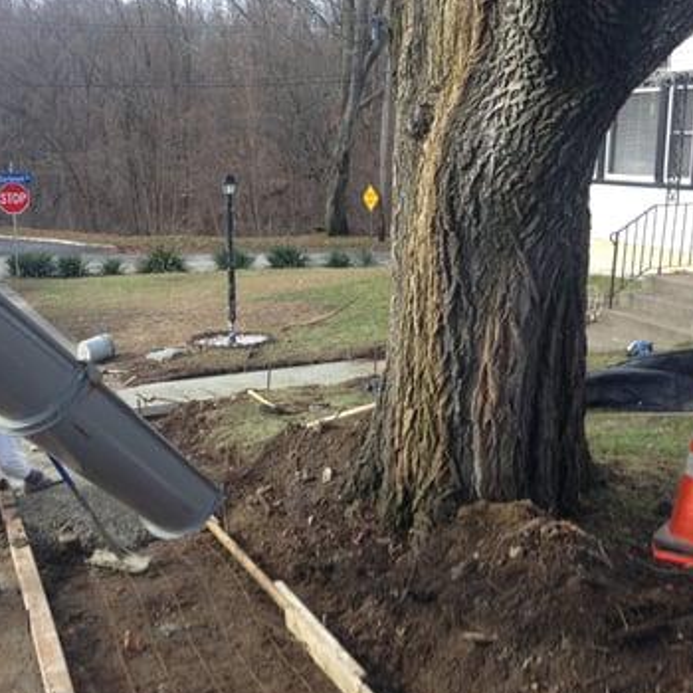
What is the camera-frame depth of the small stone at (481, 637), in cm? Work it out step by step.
Edges: (461, 635), (496, 641)
True span across the line of sight: about 13.7 cm
Span in the image = sqrt((496 - 461)^2 + (641 - 635)^2) = 36 px
Focal length: about 920 px
Depth = focal length * true span / span in the image = 920 * 13.7 / 36 = 350.1 cm
